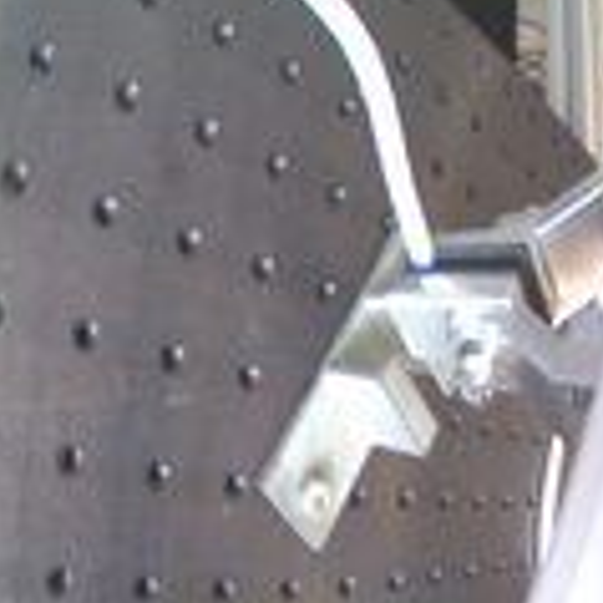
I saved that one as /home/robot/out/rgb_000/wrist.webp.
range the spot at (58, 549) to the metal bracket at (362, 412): 10 cm.
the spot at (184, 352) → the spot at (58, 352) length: 4 cm.
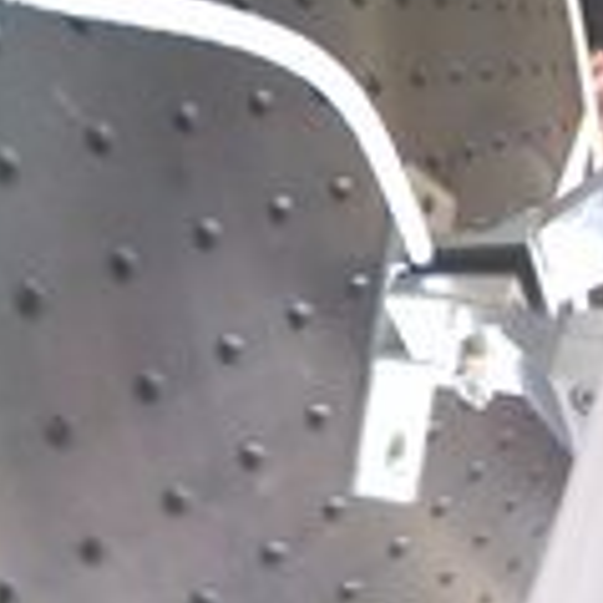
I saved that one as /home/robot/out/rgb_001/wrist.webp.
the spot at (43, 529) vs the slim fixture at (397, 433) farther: The slim fixture at (397, 433).
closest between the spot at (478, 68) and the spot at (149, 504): The spot at (149, 504).
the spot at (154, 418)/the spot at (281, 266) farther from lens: The spot at (281, 266).
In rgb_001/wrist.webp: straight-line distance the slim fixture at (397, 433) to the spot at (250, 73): 10 cm.
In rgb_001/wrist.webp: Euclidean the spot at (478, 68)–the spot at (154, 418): 17 cm.
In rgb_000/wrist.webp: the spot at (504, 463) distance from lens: 23 cm.
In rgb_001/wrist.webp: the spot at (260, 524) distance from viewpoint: 15 cm.
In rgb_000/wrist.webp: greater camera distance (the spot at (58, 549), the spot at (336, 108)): The spot at (336, 108).
